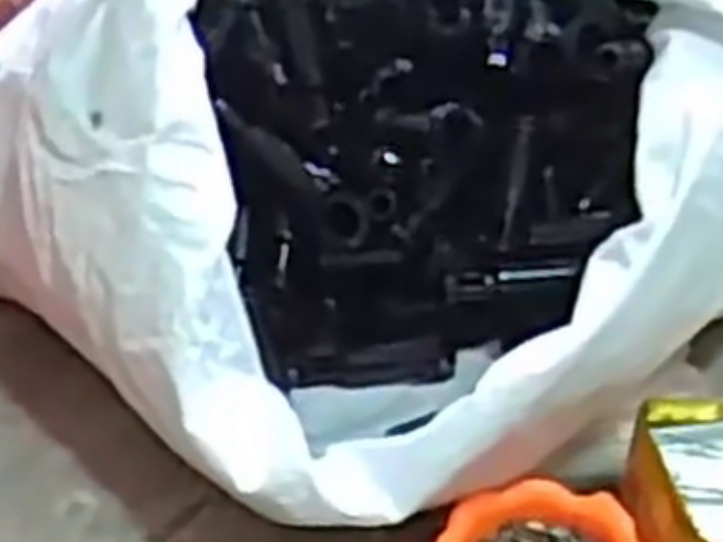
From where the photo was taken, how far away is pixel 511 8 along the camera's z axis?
65.0 centimetres

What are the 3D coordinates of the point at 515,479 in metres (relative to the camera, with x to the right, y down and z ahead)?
(0.058, 0.078, 0.552)

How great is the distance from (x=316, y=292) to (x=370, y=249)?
0.032 m

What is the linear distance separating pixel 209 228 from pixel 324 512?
0.117 m

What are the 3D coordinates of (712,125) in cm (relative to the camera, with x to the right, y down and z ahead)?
(13.5, -5.6, 57.1)

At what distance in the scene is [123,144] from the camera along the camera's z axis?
557mm

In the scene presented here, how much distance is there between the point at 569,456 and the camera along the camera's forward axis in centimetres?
57.9

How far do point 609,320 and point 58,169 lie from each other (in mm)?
218

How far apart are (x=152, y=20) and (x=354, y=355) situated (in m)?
0.165

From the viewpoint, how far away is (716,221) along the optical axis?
0.562 meters

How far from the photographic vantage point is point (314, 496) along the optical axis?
50.9cm

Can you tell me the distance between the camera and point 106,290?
54.7cm

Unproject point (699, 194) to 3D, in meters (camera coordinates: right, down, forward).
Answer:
(0.126, -0.029, 0.556)

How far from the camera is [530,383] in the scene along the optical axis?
51.4 cm

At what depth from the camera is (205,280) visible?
545 millimetres

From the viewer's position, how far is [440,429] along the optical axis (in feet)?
1.696

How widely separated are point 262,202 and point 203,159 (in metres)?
0.079

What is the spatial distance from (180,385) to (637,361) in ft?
0.560
